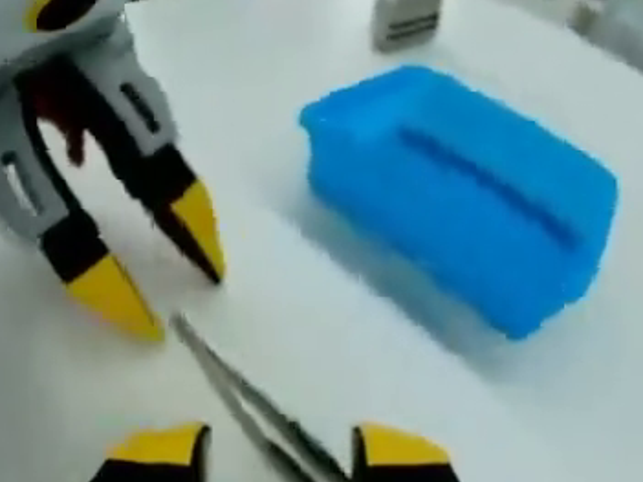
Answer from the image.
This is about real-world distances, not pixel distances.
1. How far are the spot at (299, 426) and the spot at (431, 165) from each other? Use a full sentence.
The segment joining the spot at (299, 426) and the spot at (431, 165) has a length of 0.193 m.
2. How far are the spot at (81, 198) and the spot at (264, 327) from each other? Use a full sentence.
The segment joining the spot at (81, 198) and the spot at (264, 327) has a length of 0.159 m.
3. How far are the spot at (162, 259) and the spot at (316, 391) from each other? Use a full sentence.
The segment joining the spot at (162, 259) and the spot at (316, 391) has a length of 0.108 m.
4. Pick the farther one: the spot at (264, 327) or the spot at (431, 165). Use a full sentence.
Between the spot at (264, 327) and the spot at (431, 165), the one lying at greater depth is the spot at (431, 165).
